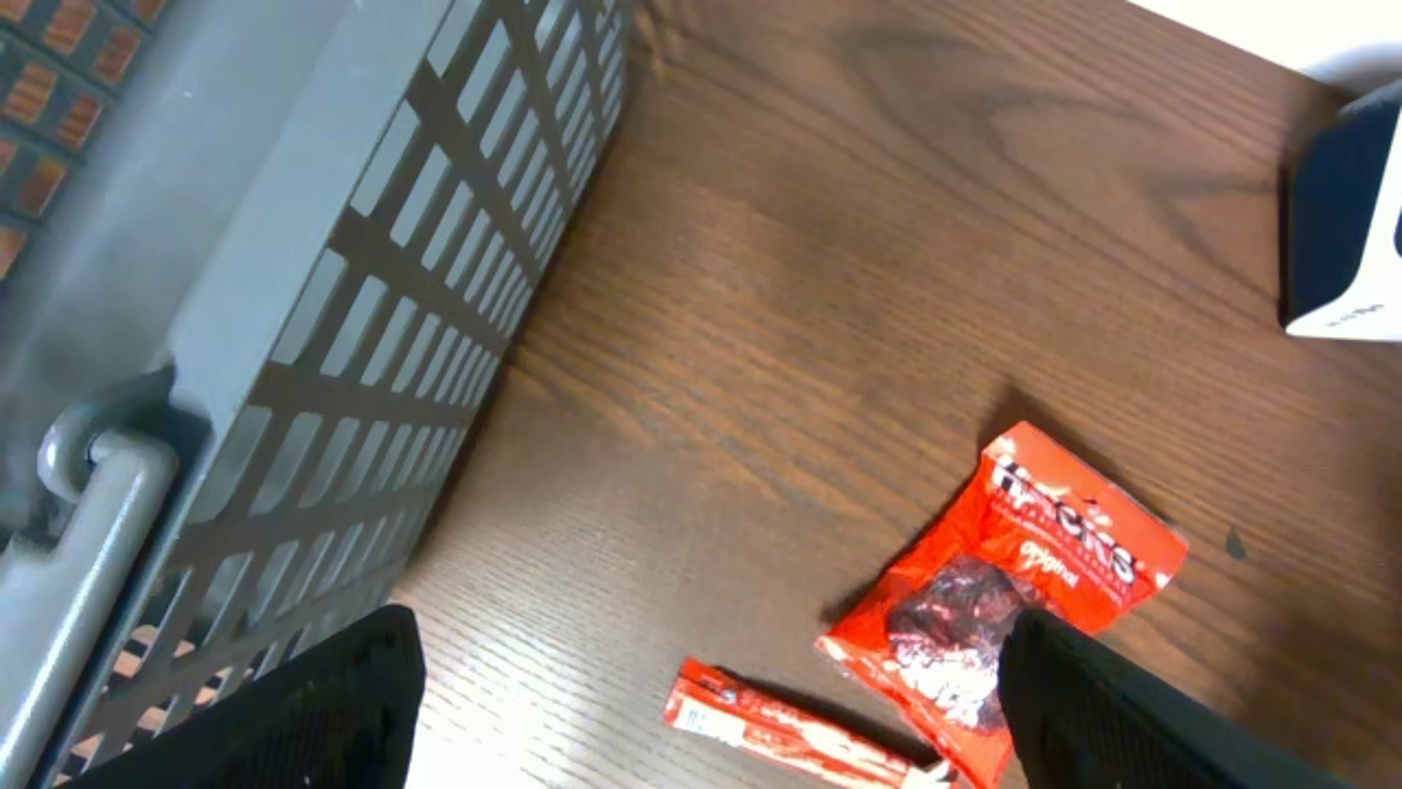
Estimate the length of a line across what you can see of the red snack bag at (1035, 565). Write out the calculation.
Actual size ≈ 15.5 cm
Edge pixels: (905, 715), (1108, 482)
Size in pixels = √((1108 − 905)² + (715 − 482)²) = 309 px
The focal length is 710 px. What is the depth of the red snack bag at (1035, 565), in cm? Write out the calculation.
Distance from the camera = focal length × actual size / size in pixels = 710 × 15.5 / 309 = 35.6 cm
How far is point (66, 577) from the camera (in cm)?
11.1
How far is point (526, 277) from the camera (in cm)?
31.6
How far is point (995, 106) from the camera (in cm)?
40.7
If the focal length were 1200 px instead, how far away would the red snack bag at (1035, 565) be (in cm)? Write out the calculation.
Distance from the camera = focal length × actual size / size in pixels = 1200 × 15.5 / 309 = 60.2 cm
